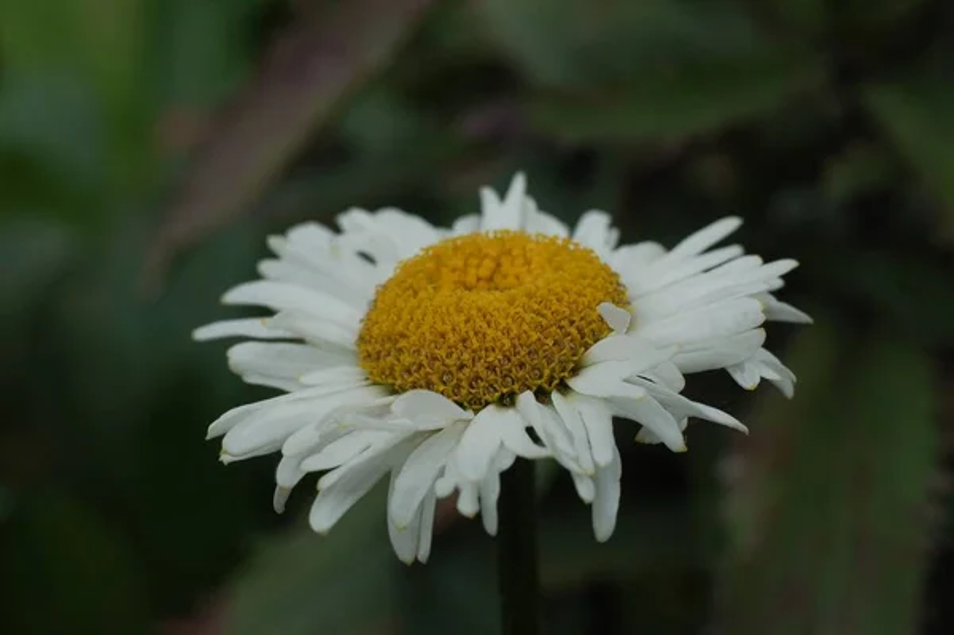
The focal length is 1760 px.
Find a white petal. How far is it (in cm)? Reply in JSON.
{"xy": [293, 301], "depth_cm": 19.1}
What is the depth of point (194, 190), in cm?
26.1
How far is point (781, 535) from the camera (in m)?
0.224
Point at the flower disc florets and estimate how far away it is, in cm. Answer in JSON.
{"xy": [488, 317], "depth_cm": 17.4}
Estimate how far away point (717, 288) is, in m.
0.177
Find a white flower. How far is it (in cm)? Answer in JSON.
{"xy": [485, 352], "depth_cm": 17.1}
